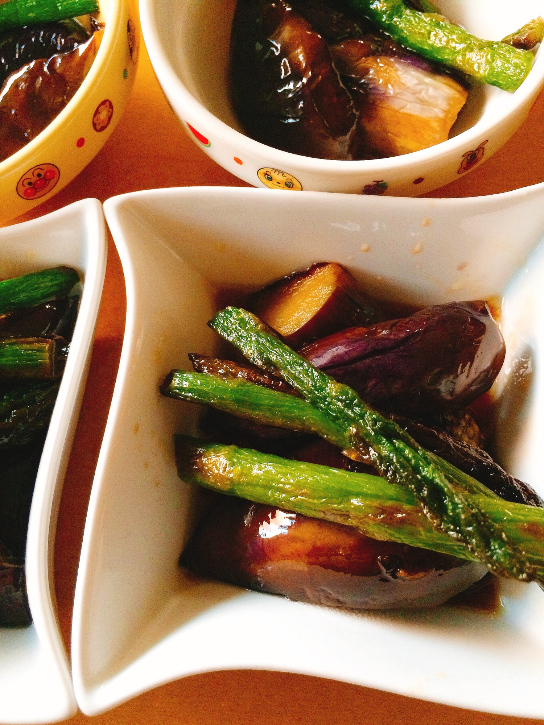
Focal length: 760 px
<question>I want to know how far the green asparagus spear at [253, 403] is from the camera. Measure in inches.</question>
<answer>6.9 inches</answer>
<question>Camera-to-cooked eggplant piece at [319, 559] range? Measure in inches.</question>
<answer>6.6 inches</answer>
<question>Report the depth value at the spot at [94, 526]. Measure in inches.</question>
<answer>6.4 inches</answer>
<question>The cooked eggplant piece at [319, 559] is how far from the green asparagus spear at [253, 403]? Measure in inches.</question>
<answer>1.5 inches</answer>
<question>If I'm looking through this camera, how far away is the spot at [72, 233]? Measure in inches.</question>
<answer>7.9 inches</answer>
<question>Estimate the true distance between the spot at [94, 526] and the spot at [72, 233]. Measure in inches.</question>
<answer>3.1 inches</answer>
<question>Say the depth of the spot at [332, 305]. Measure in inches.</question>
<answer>7.6 inches</answer>
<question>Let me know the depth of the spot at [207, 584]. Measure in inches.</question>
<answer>7.4 inches</answer>
